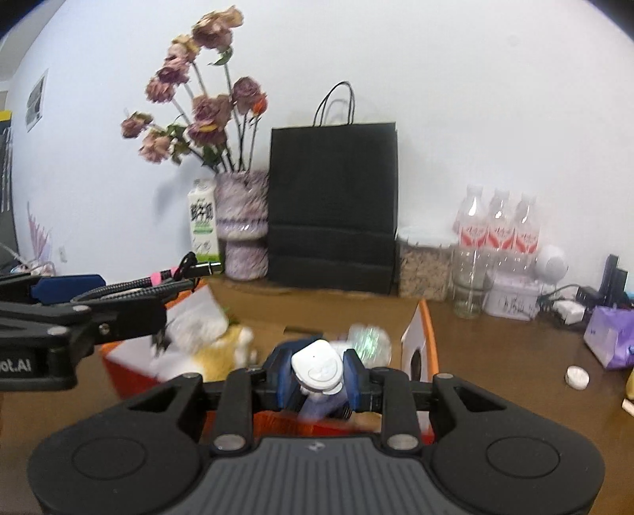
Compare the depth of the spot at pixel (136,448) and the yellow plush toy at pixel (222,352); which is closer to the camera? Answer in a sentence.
Of the yellow plush toy at pixel (222,352) and the spot at pixel (136,448), the one nearer the lens is the spot at pixel (136,448).

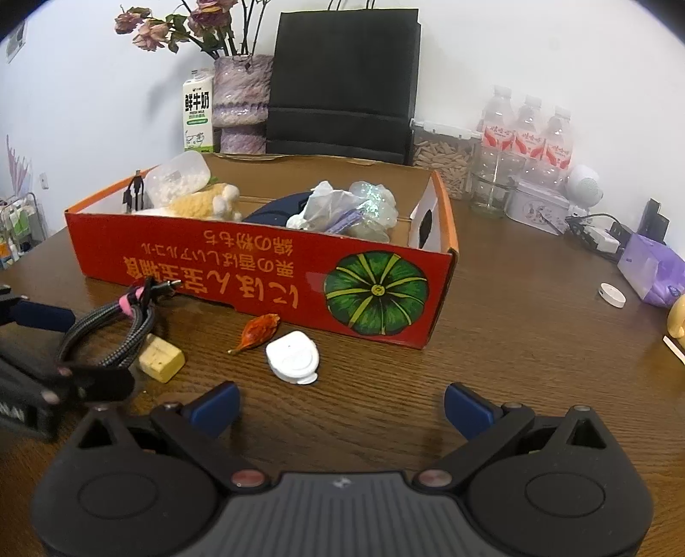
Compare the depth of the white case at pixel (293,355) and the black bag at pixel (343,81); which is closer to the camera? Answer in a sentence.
Of the black bag at pixel (343,81) and the white case at pixel (293,355), the one nearer the lens is the white case.

